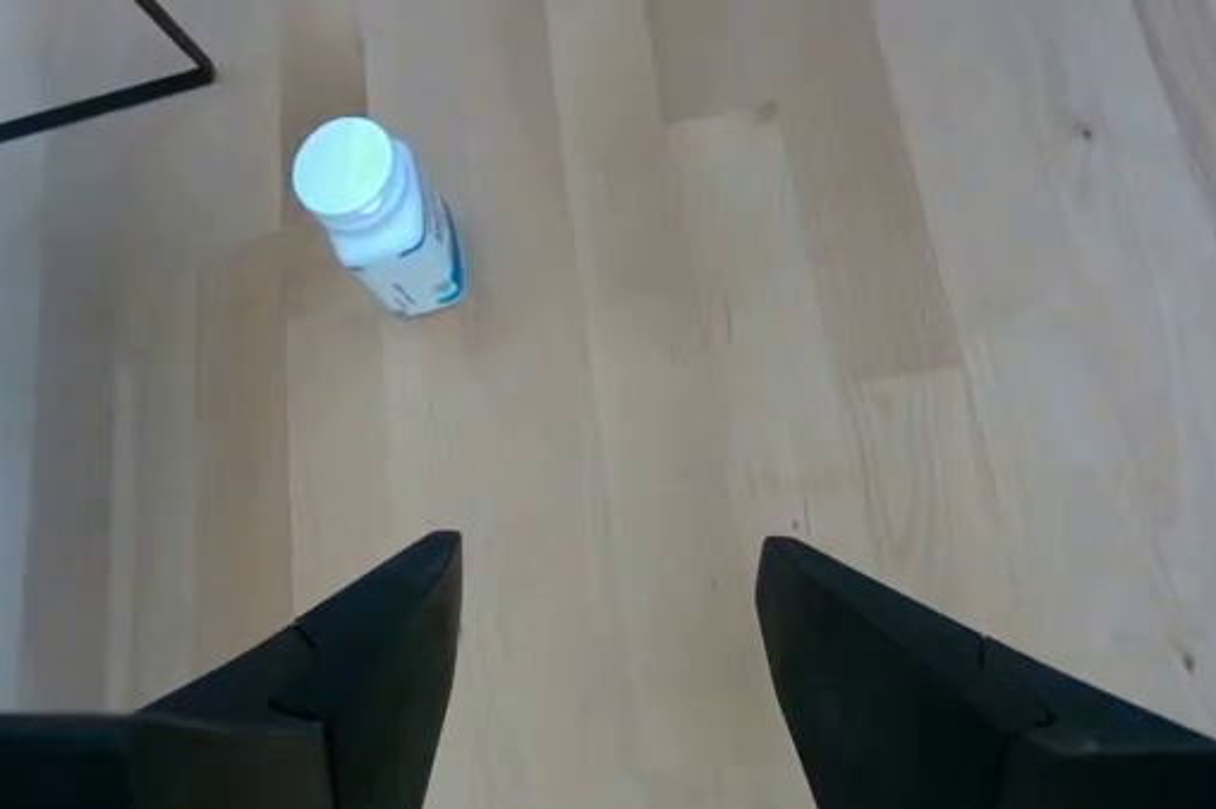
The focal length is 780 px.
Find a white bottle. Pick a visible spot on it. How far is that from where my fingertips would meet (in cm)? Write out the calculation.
Where the fingertips would meet: at (615, 573), depth ≈ 11.0 cm
White bottle: at (362, 190), depth ≈ 27.1 cm
Ahead = object depth - fingertip depth = 27.1 - 11.0 = 16.1 cm
Right of the fingertips ≈ -7.3 cm
Down from the fingertips ≈ -10.6 cm
Total distance = √(ahead² + right² + down²) = √(16.1² + (-7.3)² + (-10.6)²) = 20.6 cm
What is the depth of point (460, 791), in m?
0.302
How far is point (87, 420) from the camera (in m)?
0.379
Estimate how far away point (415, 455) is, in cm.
33.6
